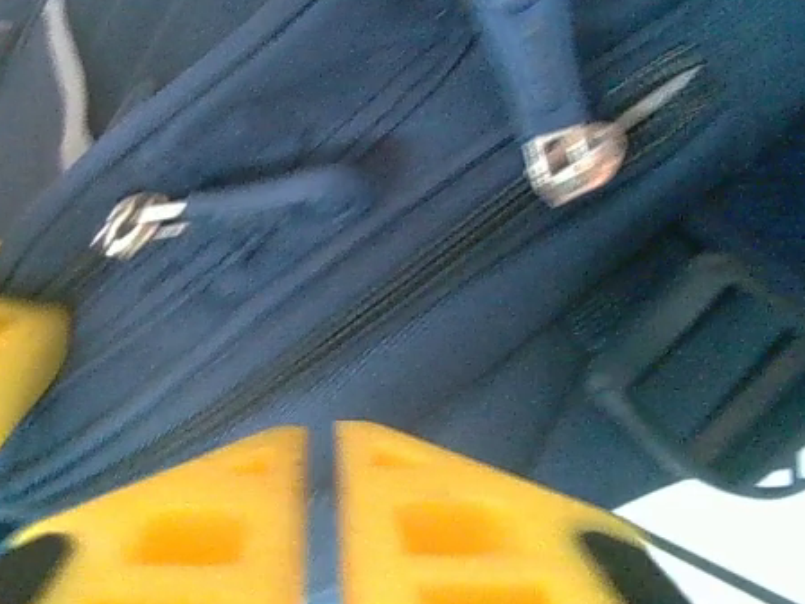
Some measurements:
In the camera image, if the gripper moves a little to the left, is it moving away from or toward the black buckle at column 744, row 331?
away from

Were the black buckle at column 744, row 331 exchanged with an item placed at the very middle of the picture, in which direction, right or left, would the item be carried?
right

